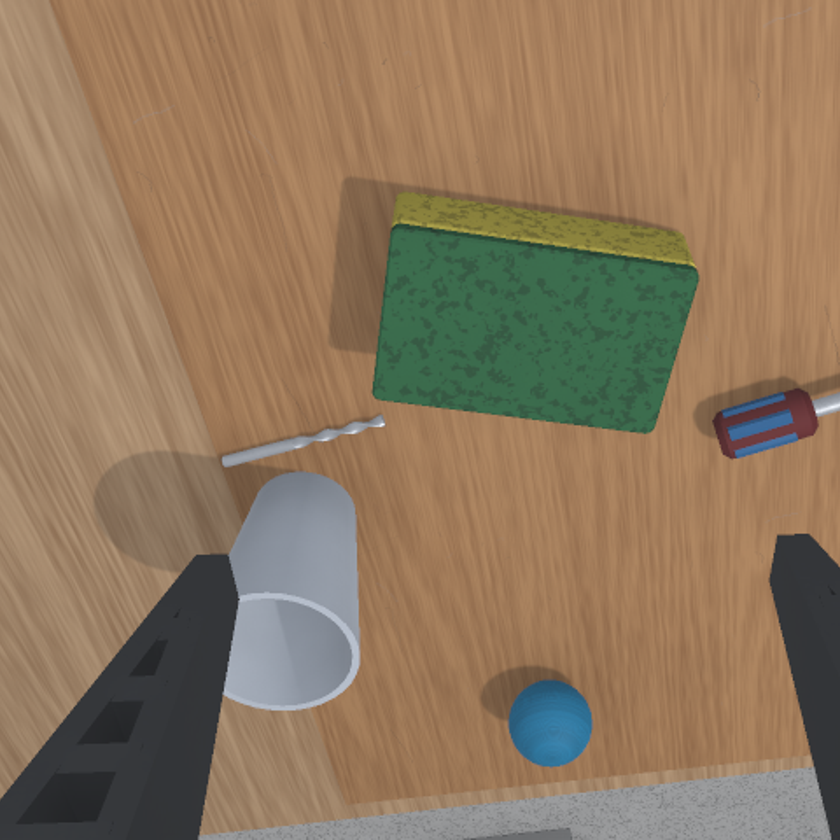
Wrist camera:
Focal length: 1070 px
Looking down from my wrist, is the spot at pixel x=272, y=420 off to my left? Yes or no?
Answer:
yes
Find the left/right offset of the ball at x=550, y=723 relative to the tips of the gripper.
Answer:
Maybe 29 mm right.
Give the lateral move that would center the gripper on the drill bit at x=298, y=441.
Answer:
Estimate: 82 mm left.
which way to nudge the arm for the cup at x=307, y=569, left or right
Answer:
Left, as far as I can tell.
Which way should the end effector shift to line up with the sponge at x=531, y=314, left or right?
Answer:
right
